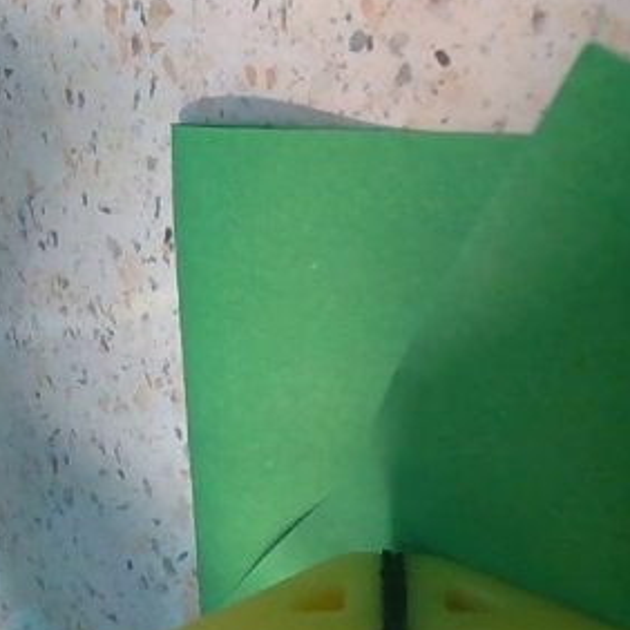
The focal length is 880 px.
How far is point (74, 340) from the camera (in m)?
0.136
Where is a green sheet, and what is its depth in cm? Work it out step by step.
Position in the image: (485, 351)
Opposite edges: (556, 97), (594, 612)
Apparent span = √((594 - 556)² + (612 - 97)²) = 516 px
Real span ≈ 4.5 cm
Distance from the camera = focal length · real span / apparent span = 880 · 4.5 / 516 = 7.7 cm
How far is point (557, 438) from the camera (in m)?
0.076
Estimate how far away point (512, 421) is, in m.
0.079
